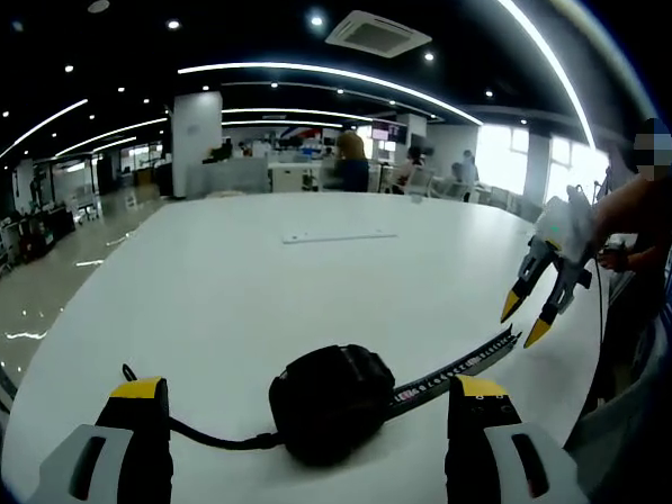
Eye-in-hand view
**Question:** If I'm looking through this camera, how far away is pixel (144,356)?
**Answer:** 0.19 meters

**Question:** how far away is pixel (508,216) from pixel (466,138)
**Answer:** 5.11 meters

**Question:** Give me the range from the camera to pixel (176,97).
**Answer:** 3.79 meters

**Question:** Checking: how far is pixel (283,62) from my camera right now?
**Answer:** 3.15 meters

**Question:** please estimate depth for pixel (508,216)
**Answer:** 1.30 meters

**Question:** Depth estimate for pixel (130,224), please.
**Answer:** 3.25 meters

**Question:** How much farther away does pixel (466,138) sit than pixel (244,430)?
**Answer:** 4.88 meters

